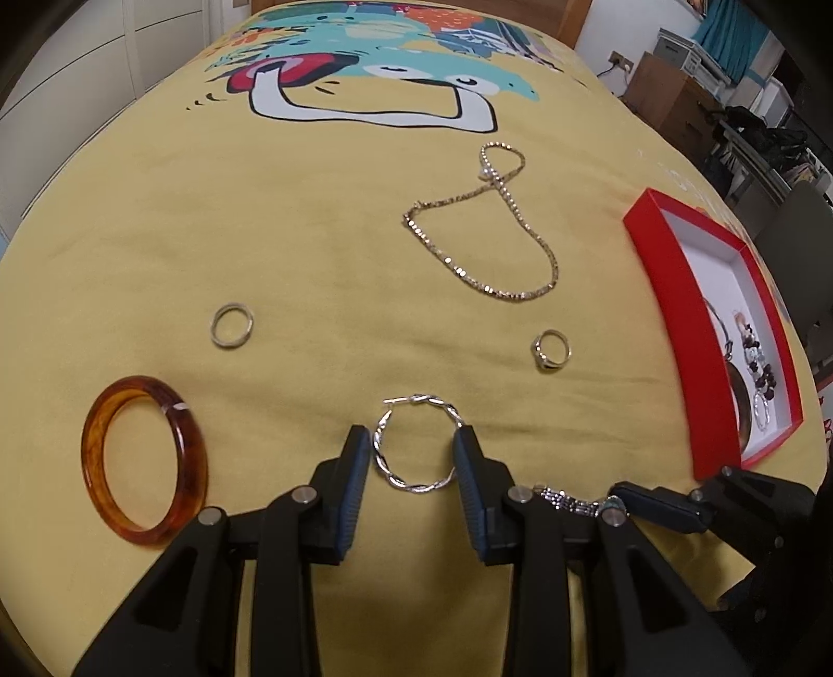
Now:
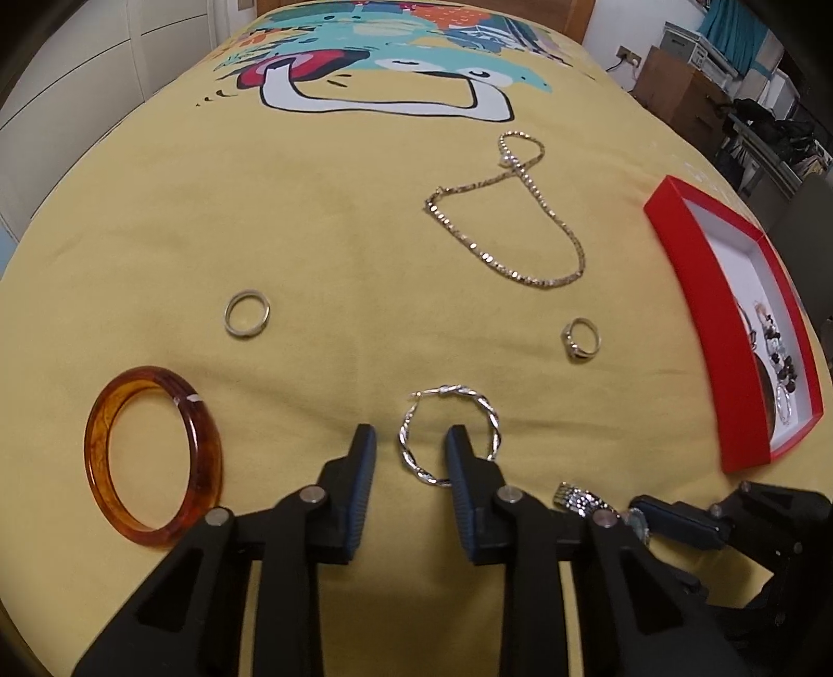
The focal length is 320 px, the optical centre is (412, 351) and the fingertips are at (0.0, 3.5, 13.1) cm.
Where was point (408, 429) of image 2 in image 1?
[382, 435]
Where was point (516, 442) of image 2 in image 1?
[494, 446]
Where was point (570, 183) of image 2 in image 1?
[550, 195]
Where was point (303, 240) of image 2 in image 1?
[287, 252]
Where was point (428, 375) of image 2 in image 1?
[403, 384]
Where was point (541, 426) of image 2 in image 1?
[515, 431]
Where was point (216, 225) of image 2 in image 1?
[204, 235]
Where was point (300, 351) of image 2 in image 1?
[283, 360]
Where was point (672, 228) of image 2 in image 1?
[649, 240]
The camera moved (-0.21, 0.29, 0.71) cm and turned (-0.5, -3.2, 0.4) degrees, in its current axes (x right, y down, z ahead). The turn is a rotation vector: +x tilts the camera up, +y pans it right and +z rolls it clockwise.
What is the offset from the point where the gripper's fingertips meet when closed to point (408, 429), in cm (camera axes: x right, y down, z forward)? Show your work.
In image 1: (382, 435)
Lens distortion: small
Corrected for the turn = (382, 435) rotated by (0.5, 3.2, -0.4) degrees = (401, 432)
Parallax in x = 401 - 408 = -7 px, too small to triangulate
Depth by eye ≈ 10.9 cm
Right of the camera = (x - centre x) * depth / focal length = (408 - 412) * 10.9 / 320 = -0.1 cm
Down from the camera = (y - centre y) * depth / focal length = (429 - 351) * 10.9 / 320 = 2.7 cm
Offset = (right, down, depth) - fingertips = (-0.1, 2.7, 10.9) - (0.0, 3.5, 13.1) = (-0.1, -0.8, -2.2) cm
Would closing now pinch that exact spot? maybe
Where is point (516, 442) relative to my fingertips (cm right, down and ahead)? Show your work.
In image 1: (494, 446)
Lens distortion: small
Corrected for the turn = (494, 446) rotated by (0.5, 3.2, -0.4) degrees = (514, 444)
Parallax in x = 514 - 516 = -2 px, too small to triangulate
Depth by eye ≈ 11.1 cm
Right of the camera ≈ 3.9 cm
Down from the camera ≈ 3.4 cm
Offset = (right, down, depth) - fingertips = (3.9, 3.4, 11.1) - (0.0, 3.5, 13.1) = (3.9, -0.1, -2.0) cm
Would closing now pinch that exact spot? maybe
